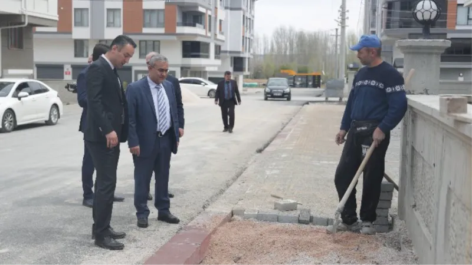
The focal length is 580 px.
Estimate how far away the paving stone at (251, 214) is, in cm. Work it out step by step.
Edges: (244, 213), (257, 214)
Actual size ~ 16.0 cm
Apparent size = sqrt((257 - 244)**2 + (214 - 213)**2) = 13 px
Distance from the camera = focal length * actual size / apparent size = 580 * 16.0 / 13 = 713.8 cm
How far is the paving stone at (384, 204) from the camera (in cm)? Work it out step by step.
Edges: (378, 204), (391, 204)
Actual size ~ 14.6 cm
Apparent size = 391 - 378 = 13 px
Distance from the camera = focal length * actual size / apparent size = 580 * 14.6 / 13 = 651.4 cm
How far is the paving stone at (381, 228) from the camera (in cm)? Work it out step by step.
Edges: (374, 228), (389, 228)
Actual size ~ 16.4 cm
Apparent size = 389 - 374 = 15 px
Distance from the camera = focal length * actual size / apparent size = 580 * 16.4 / 15 = 634.1 cm
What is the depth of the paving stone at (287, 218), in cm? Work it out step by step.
Edges: (277, 218), (298, 218)
Actual size ~ 23.6 cm
Apparent size = 298 - 277 = 21 px
Distance from the camera = focal length * actual size / apparent size = 580 * 23.6 / 21 = 651.8 cm
